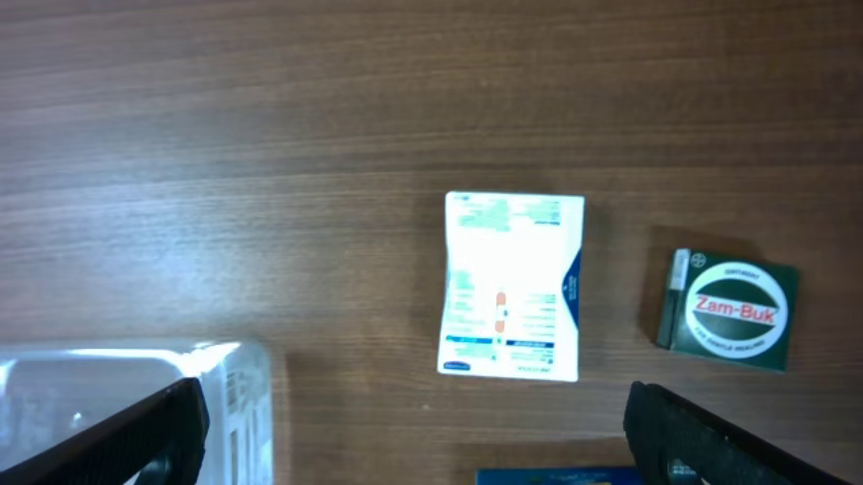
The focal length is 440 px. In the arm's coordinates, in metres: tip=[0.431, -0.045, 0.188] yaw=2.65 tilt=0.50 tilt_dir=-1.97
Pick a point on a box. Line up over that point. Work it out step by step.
Box: at (514, 231)
Spot straight below the gripper: (443, 321)
Gap right in the image ~ 0.041 m
Gap up in the image ~ 0.053 m
Image right, in the arm's axes = (cos(yaw), sin(yaw)) = (cos(2.65), sin(2.65)) = (-0.882, 0.472)
Image up, in the arm's axes = (-sin(yaw), cos(yaw)) = (-0.472, -0.882)
Move = gap right * image right + gap up * image up = 0.041 * (-0.882, 0.472) + 0.053 * (-0.472, -0.882) = (-0.061, -0.027) m
Target = tip + move = (0.431, -0.045) + (-0.061, -0.027) = (0.370, -0.072) m
Length of the move = sqrt((-0.061)**2 + (-0.027)**2) = 0.067 m
Lined up already (within 0.02 m)? 0.067 >= 0.02, so no
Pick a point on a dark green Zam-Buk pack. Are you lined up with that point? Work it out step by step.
Dark green Zam-Buk pack: at (730, 294)
Spot straight below the gripper: (443, 321)
Gap right in the image ~ 0.168 m
Gap up in the image ~ 0.016 m
Image right, in the arm's axes = (cos(yaw), sin(yaw)) = (cos(2.65), sin(2.65)) = (-0.882, 0.472)
Image up, in the arm's axes = (-sin(yaw), cos(yaw)) = (-0.472, -0.882)
Move = gap right * image right + gap up * image up = 0.168 * (-0.882, 0.472) + 0.016 * (-0.472, -0.882) = (-0.156, 0.065) m
Target = tip + move = (0.431, -0.045) + (-0.156, 0.065) = (0.275, 0.020) m
Length of the move = sqrt((-0.156)**2 + 0.065**2) = 0.169 m
Lined up (within 0.02 m)? 0.169 >= 0.02, so no
